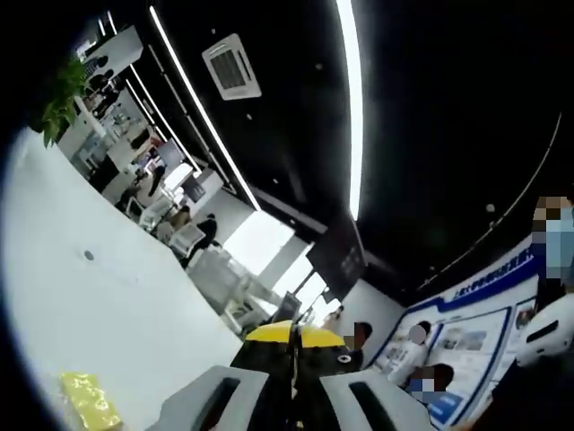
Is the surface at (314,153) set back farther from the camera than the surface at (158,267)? yes
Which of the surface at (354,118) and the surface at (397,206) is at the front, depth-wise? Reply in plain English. the surface at (354,118)
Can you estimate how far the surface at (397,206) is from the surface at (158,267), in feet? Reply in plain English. Roughly 8.7 feet in a straight line.
